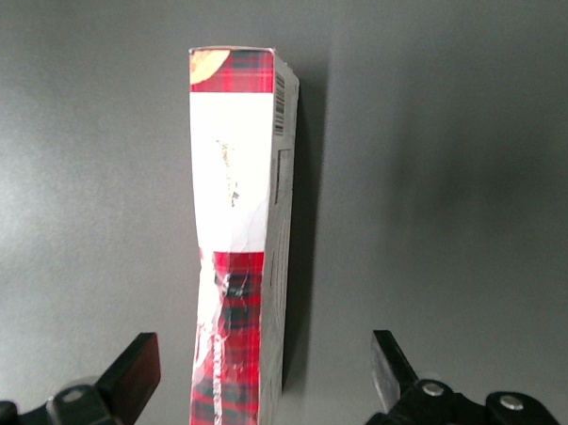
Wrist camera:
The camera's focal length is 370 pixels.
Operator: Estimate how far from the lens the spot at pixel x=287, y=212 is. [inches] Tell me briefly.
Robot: Roughly 9.6 in.
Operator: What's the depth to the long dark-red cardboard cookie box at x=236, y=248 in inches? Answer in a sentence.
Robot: I'd estimate 6.9 in.
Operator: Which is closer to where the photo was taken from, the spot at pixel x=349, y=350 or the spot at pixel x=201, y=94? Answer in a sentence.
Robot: The spot at pixel x=201, y=94 is closer to the camera.
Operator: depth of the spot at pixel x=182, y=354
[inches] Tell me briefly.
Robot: About 12.2 in.
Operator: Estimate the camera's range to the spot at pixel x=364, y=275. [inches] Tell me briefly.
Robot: 10.3 in from the camera.
